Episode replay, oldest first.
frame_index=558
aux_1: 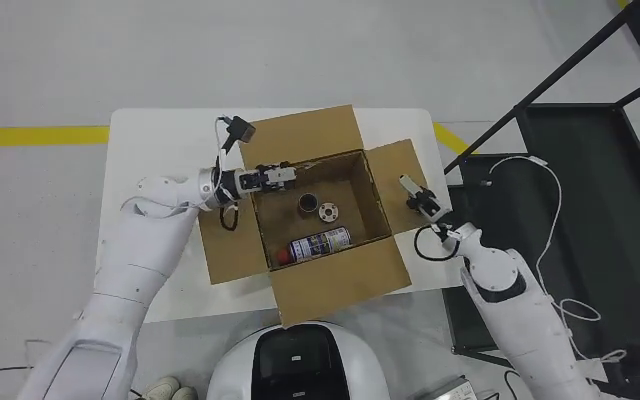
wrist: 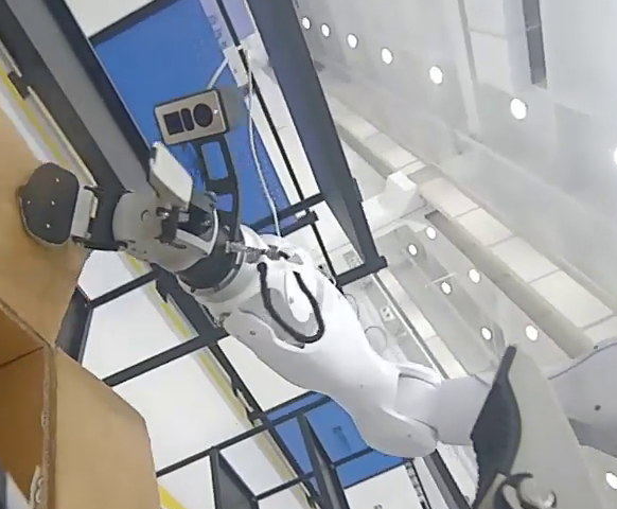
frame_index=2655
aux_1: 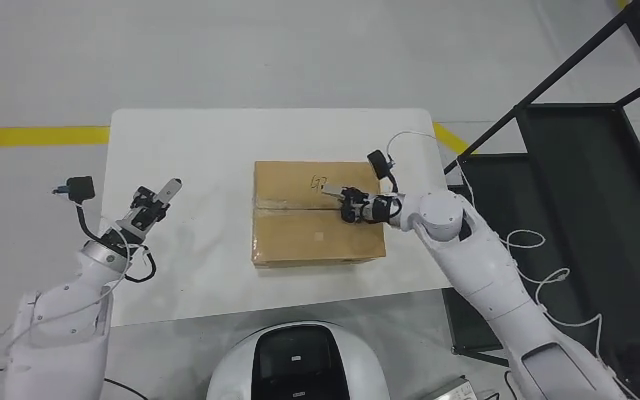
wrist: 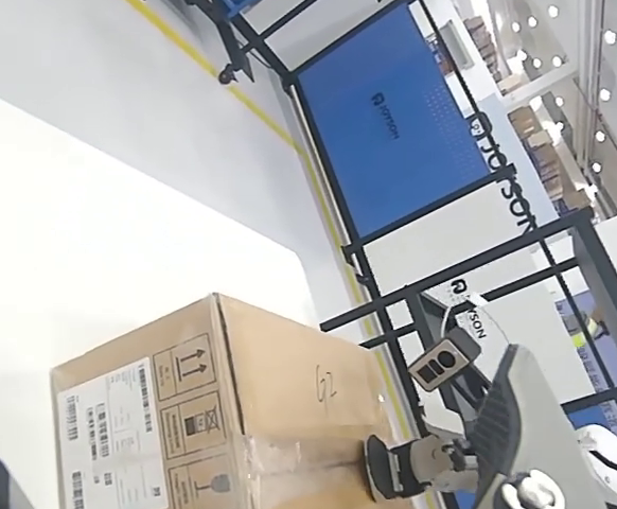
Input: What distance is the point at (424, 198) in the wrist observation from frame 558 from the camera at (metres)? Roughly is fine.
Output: 6.2
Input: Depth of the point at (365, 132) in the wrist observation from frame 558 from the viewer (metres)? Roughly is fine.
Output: 6.8
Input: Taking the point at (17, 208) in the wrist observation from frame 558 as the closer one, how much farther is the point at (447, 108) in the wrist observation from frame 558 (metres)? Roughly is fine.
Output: 5.9
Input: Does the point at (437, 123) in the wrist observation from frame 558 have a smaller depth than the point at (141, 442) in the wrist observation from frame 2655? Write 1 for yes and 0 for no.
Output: 0
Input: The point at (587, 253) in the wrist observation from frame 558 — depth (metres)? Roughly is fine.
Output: 5.4
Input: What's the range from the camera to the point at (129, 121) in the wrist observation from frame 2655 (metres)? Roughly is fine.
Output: 2.0
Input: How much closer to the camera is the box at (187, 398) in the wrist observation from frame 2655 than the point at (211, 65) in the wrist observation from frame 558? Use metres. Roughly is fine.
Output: 2.5
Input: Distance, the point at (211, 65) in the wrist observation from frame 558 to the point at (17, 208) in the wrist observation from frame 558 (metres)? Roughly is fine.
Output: 2.6
